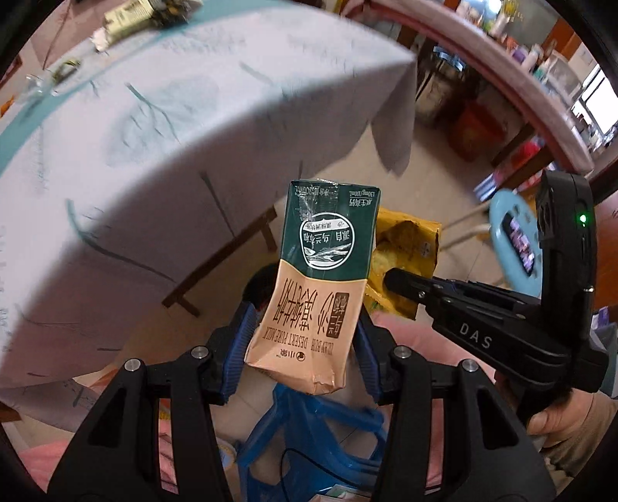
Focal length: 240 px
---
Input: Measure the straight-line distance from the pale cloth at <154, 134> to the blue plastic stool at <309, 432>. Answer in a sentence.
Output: The actual distance between the pale cloth at <154, 134> and the blue plastic stool at <309, 432> is close to 0.51 meters.
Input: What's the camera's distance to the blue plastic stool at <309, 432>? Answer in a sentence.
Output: The blue plastic stool at <309, 432> is at a depth of 0.35 meters.
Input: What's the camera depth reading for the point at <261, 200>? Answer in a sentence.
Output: Seen from the camera, the point at <261, 200> lies at a depth of 0.26 meters.
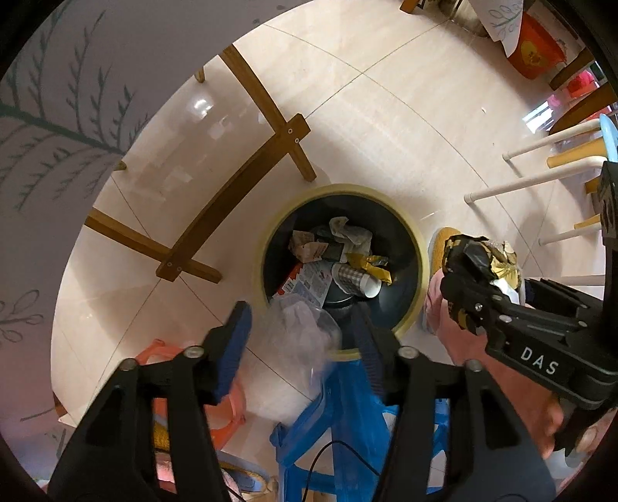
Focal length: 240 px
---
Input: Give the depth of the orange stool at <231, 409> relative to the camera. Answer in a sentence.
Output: The estimated depth of the orange stool at <231, 409> from the camera is 0.53 meters.
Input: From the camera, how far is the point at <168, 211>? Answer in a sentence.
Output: The scene depth at the point at <168, 211> is 0.65 meters.
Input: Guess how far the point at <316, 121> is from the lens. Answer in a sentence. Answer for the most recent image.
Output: From the lens, the point at <316, 121> is about 0.59 meters away.
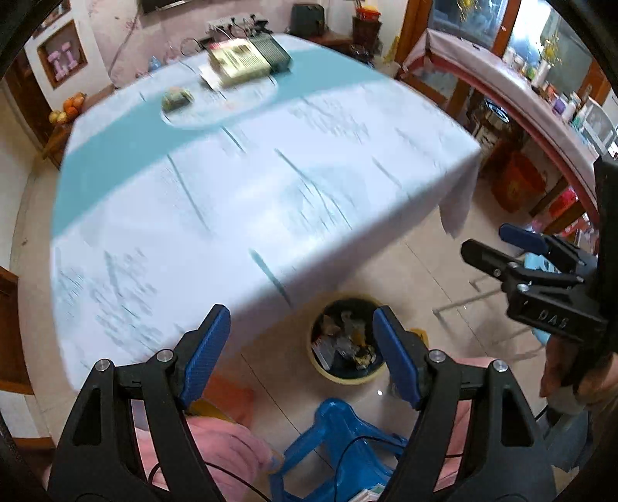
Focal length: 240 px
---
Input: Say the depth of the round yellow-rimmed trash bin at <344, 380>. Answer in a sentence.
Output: The round yellow-rimmed trash bin at <344, 380> is at a depth of 0.52 meters.
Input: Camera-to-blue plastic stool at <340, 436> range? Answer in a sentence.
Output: Relative to the camera, the blue plastic stool at <340, 436> sits at a depth of 0.46 meters.
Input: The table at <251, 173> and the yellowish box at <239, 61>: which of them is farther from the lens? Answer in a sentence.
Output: Of the table at <251, 173> and the yellowish box at <239, 61>, the more remote from the camera is the yellowish box.
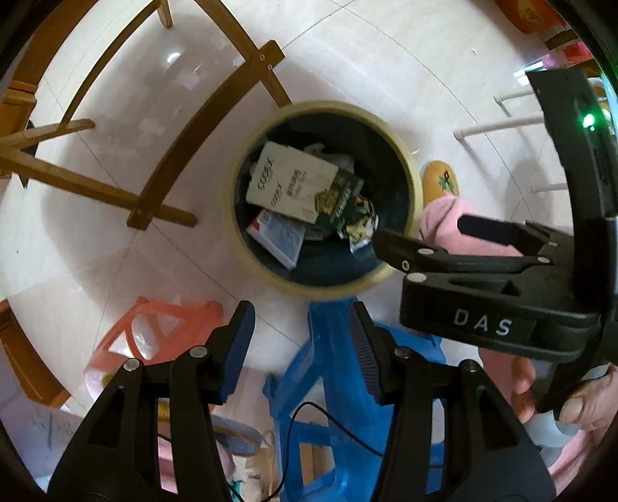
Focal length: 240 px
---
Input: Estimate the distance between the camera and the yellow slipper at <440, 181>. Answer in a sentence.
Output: The estimated depth of the yellow slipper at <440, 181> from the camera is 0.48 meters.
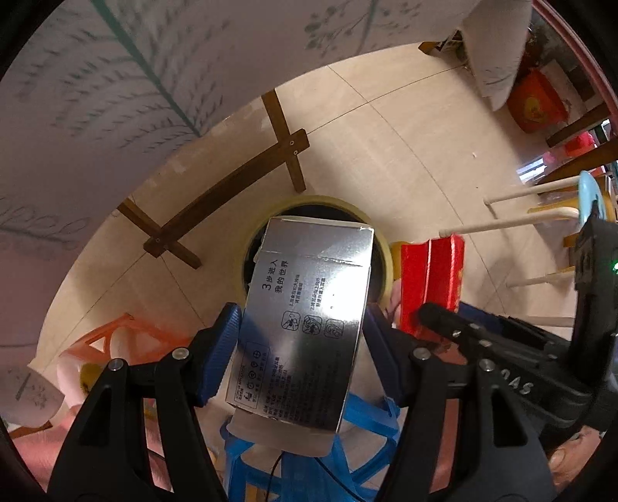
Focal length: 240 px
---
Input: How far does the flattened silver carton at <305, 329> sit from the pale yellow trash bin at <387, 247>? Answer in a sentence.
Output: Taking depth into account, the pale yellow trash bin at <387, 247> and the flattened silver carton at <305, 329> are 0.30 meters apart.
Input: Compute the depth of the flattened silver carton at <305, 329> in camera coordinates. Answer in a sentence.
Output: The flattened silver carton at <305, 329> has a depth from the camera of 0.11 meters.
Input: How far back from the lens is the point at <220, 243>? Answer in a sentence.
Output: From the viewpoint of this photo, the point at <220, 243> is 0.64 meters away.
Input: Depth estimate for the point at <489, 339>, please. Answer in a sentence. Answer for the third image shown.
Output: Relative to the camera, the point at <489, 339> sits at a depth of 0.79 meters.
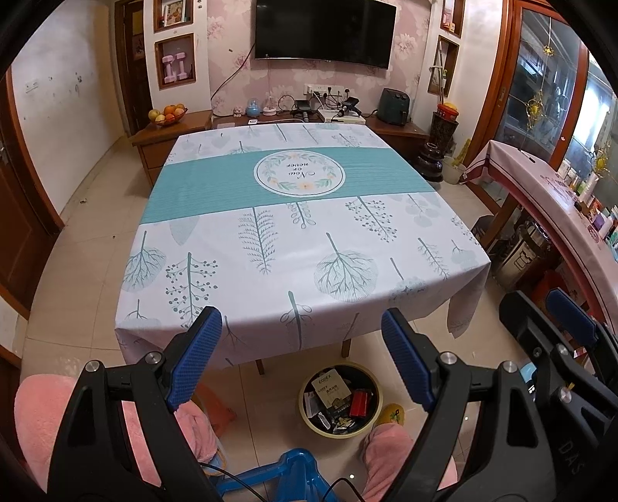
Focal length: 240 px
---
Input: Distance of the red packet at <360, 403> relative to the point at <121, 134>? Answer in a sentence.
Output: Taking depth into account, the point at <121, 134> and the red packet at <360, 403> are 3.49 meters apart.
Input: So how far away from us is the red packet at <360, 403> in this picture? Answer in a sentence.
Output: The distance between the lens and the red packet at <360, 403> is 0.62 meters.
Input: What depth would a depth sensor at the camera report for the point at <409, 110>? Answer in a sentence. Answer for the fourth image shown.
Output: The photo places the point at <409, 110> at a depth of 0.50 meters.
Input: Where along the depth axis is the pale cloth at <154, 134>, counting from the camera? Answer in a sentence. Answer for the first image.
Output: The range from the camera to the pale cloth at <154, 134> is 0.13 meters.
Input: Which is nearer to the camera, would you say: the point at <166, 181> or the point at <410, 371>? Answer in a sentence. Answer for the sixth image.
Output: Of the two, the point at <166, 181> and the point at <410, 371>, the one nearest the camera is the point at <410, 371>.
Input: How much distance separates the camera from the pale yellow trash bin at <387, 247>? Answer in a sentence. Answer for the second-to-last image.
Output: Looking through the camera, the pale yellow trash bin at <387, 247> is about 0.38 meters away.
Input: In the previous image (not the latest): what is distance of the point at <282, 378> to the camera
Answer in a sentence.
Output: Seen from the camera, the point at <282, 378> lies at a depth of 0.10 meters.
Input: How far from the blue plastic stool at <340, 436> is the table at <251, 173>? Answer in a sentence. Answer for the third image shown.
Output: The vector from the table at <251, 173> to the blue plastic stool at <340, 436> has a length of 0.63 meters.
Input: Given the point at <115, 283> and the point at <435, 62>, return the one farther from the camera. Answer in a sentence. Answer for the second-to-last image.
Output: Of the point at <115, 283> and the point at <435, 62>, the one sitting further away is the point at <435, 62>.
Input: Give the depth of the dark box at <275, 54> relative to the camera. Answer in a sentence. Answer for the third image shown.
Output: Seen from the camera, the dark box at <275, 54> lies at a depth of 0.33 meters.
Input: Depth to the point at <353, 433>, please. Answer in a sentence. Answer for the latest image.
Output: Measured from the camera, the point at <353, 433> is 0.51 meters away.
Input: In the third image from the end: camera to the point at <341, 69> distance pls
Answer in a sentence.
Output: The camera sees the point at <341, 69> at a depth of 0.48 meters.
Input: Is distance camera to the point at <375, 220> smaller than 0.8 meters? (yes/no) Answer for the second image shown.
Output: Yes
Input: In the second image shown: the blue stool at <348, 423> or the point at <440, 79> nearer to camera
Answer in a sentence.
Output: The nearer to the camera, of the blue stool at <348, 423> and the point at <440, 79>, is the blue stool at <348, 423>.
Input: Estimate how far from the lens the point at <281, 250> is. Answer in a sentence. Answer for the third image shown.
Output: Measured from the camera, the point at <281, 250> is 0.21 meters away.
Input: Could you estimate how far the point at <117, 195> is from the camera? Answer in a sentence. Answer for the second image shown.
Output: Looking through the camera, the point at <117, 195> is about 0.67 meters away.
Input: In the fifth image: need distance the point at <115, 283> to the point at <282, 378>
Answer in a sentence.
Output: The estimated distance from the point at <282, 378> to the point at <115, 283> is 0.83 meters.
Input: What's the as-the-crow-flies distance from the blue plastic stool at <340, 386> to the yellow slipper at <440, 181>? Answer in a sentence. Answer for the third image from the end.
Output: The blue plastic stool at <340, 386> and the yellow slipper at <440, 181> are 0.48 meters apart.
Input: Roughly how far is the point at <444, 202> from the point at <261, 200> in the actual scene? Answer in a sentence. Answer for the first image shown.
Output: The actual distance between the point at <444, 202> and the point at <261, 200> is close to 1.09 meters.
